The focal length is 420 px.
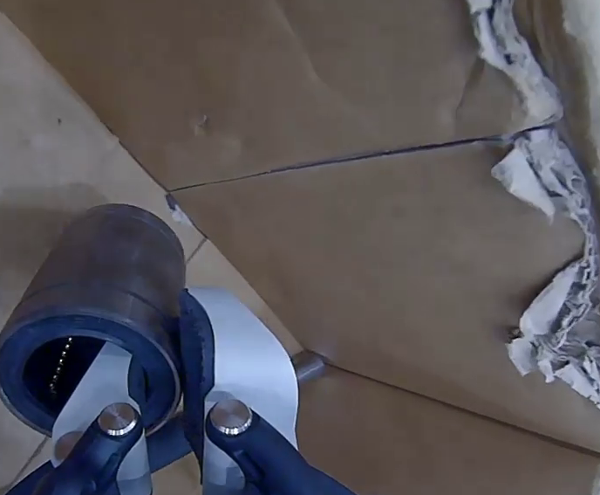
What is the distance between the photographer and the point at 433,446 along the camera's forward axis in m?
0.195

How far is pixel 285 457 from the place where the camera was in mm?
76

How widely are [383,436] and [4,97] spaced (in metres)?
0.223

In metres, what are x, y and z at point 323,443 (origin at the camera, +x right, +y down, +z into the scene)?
(0.012, 0.106, 0.221)

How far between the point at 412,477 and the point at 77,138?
20.9 centimetres

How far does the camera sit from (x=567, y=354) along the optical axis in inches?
5.10

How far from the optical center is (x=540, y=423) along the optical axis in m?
0.170

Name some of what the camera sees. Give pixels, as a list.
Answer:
- dark tube (92,267)
- box (379,31)

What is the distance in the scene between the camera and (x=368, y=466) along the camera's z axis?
0.202 m

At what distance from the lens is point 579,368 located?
13.3 cm

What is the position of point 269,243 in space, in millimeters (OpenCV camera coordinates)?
(-14, -1, 175)

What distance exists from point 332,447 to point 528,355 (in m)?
0.122

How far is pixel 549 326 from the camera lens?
124mm

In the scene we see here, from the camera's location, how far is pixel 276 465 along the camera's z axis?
0.246 ft

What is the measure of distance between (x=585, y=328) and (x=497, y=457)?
8.8 centimetres
